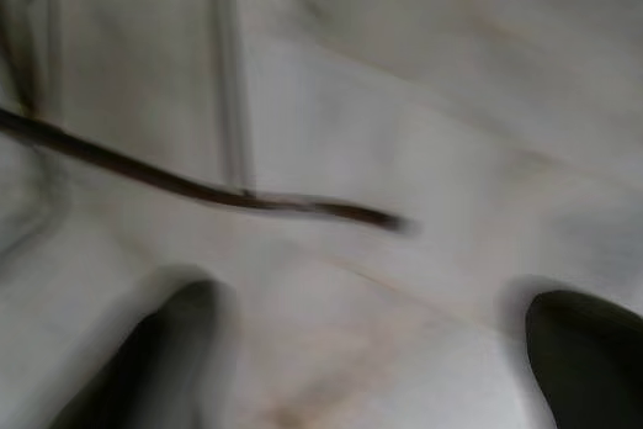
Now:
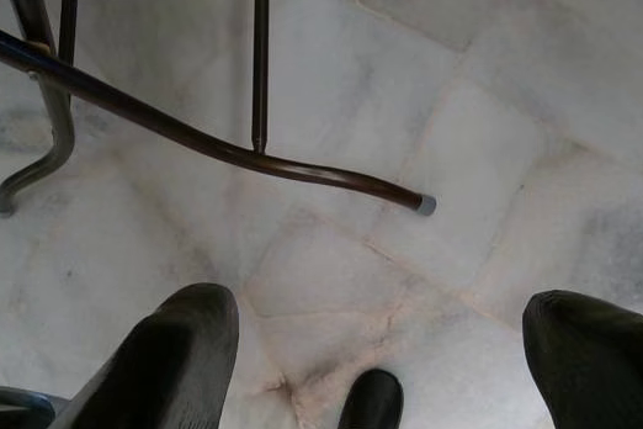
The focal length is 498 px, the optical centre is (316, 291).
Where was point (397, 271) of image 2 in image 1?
[385, 292]
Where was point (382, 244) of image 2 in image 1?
[367, 268]
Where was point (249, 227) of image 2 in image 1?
[237, 265]
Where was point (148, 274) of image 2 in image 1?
hidden
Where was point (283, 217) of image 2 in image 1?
[270, 252]
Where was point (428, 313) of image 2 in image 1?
[419, 329]
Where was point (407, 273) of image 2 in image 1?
[394, 292]
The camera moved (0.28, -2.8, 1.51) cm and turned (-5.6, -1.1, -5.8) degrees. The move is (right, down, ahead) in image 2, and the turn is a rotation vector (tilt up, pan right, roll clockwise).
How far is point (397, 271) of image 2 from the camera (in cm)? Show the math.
Same point in image 1: (385, 292)
Lens distortion: small
With the camera's turn undone = (385, 292) rotated by (5.6, 1.1, 5.8) degrees = (397, 251)
Shift in y = 251 − 271 = -20 px
Pixels from centre = 251 − 291 = -40 px
Depth = (focal length × move down − pixels from centre × move ahead) / shift = (498 × (-2.8) − (-40) × 1.51) / (-20) = (-1394.4 − (-60.4)) / (-20) = -1334 / (-20) = 66.7 cm
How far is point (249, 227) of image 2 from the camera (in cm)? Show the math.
Same point in image 1: (237, 265)
Lens distortion: small
With the camera's turn undone = (237, 265) rotated by (5.6, 1.1, 5.8) degrees = (252, 209)
Shift in y = 209 − 227 = -18 px
Pixels from centre = 209 − 291 = -82 px
Depth = (focal length × move down − pixels from centre × move ahead) / shift = (498 × (-2.8) − (-82) × 1.51) / (-18) = (-1394.4 − (-123.82)) / (-18) = -1270.58 / (-18) = 70.6 cm
